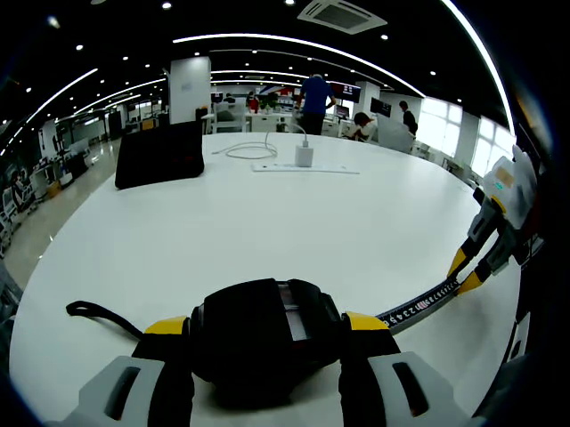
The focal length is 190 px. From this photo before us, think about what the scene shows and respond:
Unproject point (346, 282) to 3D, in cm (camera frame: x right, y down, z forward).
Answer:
(7.7, 6.1, 18.5)

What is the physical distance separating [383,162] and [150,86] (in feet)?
21.422

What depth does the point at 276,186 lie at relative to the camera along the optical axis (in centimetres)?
36.1

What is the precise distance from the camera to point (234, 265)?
0.649ft

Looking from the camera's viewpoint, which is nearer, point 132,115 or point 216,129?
point 216,129

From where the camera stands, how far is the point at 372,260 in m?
0.213

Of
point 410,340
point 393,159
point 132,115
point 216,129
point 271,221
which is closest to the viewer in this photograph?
point 410,340

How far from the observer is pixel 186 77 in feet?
11.904

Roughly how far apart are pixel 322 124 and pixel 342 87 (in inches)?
46.94

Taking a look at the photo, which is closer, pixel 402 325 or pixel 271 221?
pixel 402 325

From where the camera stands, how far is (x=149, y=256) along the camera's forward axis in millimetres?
194

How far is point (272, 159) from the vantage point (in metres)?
0.502

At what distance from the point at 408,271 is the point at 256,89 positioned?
6620 mm

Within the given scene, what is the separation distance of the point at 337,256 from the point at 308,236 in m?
0.049

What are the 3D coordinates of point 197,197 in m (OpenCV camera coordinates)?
(-0.135, -0.048, 0.312)

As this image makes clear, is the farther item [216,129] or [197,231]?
[216,129]

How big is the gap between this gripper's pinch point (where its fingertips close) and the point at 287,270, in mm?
82

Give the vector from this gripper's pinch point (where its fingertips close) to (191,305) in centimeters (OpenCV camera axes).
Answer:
(-8.0, 1.6, 3.7)

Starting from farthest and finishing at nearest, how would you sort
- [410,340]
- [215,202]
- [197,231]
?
[215,202] → [197,231] → [410,340]

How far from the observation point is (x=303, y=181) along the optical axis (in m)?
0.395

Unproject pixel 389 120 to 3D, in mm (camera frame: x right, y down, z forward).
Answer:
(962, -870, 1173)

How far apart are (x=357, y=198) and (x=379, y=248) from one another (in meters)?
0.146

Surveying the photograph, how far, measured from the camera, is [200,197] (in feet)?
1.034

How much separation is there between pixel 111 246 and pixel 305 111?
10.202 feet

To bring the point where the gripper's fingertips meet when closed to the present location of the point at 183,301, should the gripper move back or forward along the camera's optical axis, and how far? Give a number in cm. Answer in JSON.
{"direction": "forward", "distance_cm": 3.9}

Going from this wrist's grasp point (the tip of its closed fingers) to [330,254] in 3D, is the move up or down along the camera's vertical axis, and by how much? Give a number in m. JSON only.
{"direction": "up", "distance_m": 0.023}

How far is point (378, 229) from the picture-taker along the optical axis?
267mm
